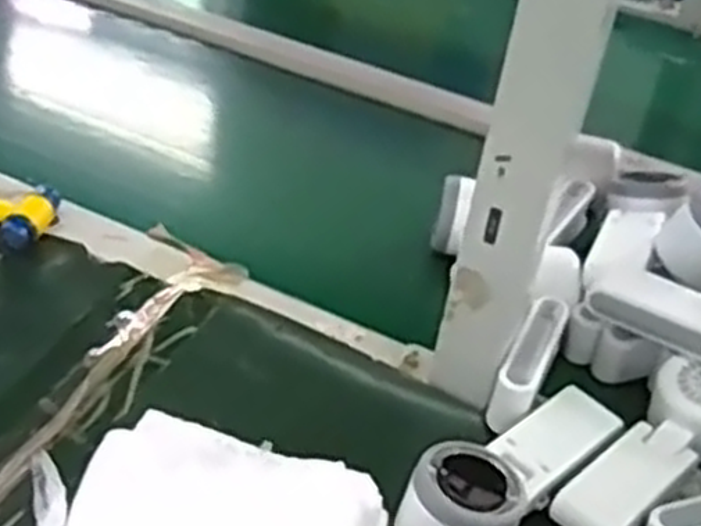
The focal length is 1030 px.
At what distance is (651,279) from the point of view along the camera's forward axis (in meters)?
0.676

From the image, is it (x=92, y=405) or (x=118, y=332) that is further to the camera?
(x=118, y=332)

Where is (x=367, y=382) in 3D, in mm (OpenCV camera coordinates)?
(10, 75, 646)

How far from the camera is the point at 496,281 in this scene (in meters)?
0.597

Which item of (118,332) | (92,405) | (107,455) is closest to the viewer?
(107,455)

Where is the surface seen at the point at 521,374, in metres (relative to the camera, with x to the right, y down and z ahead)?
(0.100, 0.066, 0.619)

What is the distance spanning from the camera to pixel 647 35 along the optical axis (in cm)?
117.4

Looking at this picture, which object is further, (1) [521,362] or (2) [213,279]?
(2) [213,279]

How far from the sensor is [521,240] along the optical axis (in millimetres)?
578

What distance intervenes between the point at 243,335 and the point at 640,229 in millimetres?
292

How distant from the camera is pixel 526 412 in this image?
616 mm

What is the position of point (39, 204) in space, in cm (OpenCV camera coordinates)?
(-22.5, -4.2, 73.3)

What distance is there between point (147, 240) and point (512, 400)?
0.963 feet

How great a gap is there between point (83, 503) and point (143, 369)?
135mm

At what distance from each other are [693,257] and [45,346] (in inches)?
16.66

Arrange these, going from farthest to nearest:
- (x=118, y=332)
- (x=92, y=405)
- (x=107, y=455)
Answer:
(x=118, y=332), (x=92, y=405), (x=107, y=455)

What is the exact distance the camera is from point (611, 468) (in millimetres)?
591

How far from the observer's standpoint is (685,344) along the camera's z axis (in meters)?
0.636

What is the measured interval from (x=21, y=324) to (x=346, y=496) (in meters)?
0.261

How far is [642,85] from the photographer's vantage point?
1192 millimetres

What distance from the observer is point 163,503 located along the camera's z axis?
0.528 metres

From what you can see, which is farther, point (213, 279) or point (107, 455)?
point (213, 279)

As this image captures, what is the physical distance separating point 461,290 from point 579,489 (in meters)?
0.128
